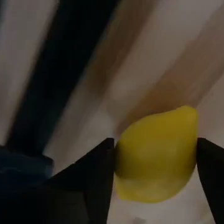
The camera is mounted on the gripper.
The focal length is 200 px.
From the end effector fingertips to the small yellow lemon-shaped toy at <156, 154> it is 0.02m.
